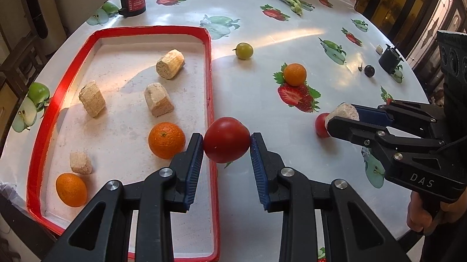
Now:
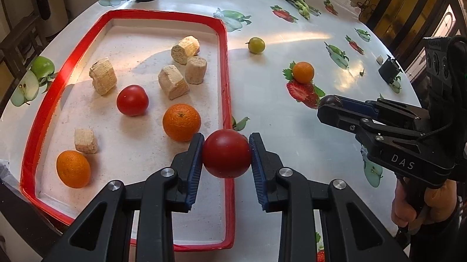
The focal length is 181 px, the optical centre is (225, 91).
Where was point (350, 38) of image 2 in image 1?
[347, 30]
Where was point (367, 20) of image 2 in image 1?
[364, 9]
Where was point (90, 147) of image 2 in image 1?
[85, 169]
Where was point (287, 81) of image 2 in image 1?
[278, 85]
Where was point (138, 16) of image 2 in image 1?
[124, 33]
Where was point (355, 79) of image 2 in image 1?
[353, 75]
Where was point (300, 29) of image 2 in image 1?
[292, 27]
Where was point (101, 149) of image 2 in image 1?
[96, 169]
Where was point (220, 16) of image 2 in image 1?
[207, 23]
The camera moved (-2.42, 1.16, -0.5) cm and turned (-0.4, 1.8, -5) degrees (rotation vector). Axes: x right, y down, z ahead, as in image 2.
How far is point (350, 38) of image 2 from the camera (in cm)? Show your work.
Same point in image 1: (347, 30)
Lens distortion: too large to triangulate
Estimated depth: about 48.6 cm
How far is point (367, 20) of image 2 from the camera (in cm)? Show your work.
Same point in image 1: (364, 9)
Lens distortion: too large to triangulate
Estimated depth: about 117.8 cm
